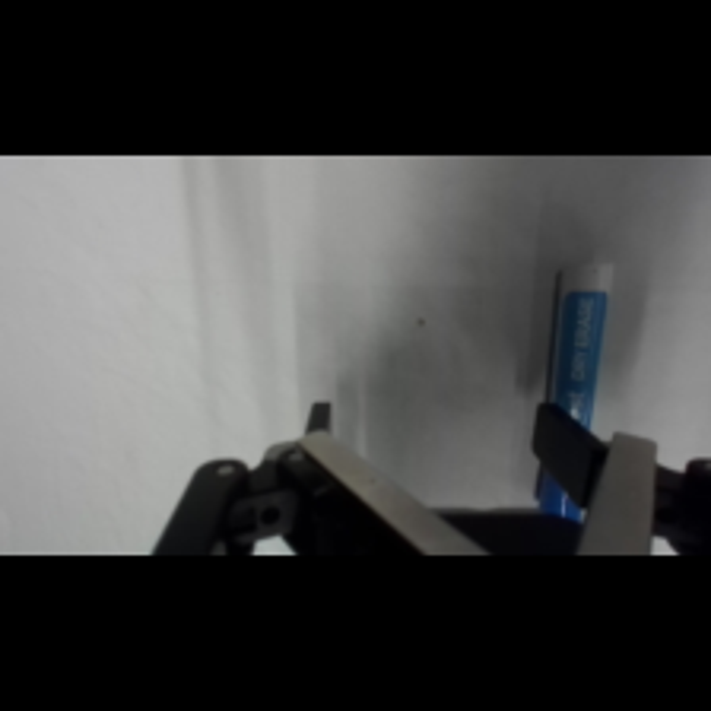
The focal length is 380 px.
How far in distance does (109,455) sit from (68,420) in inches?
1.50

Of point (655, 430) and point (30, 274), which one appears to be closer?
point (655, 430)

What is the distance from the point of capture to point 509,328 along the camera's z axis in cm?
17.9

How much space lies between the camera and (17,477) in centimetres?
28.7

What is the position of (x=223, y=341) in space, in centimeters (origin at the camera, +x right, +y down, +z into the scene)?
(-7.6, -1.1, 21.9)

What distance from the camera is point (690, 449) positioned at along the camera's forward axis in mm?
171

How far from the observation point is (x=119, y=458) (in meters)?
0.257

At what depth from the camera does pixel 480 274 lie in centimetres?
17.8

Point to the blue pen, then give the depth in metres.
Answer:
(576, 372), 0.162 metres

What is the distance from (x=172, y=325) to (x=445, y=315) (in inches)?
6.14

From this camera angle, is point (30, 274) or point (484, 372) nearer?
point (484, 372)

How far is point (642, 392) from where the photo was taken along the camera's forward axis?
171 mm

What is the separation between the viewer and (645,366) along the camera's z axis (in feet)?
0.553

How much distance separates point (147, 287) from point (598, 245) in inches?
9.18

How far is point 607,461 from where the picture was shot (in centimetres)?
9.8

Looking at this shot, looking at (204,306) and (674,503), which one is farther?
(204,306)

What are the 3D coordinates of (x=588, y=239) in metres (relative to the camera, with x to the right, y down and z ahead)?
(0.099, -0.052, 0.164)

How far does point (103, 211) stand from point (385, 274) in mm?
169
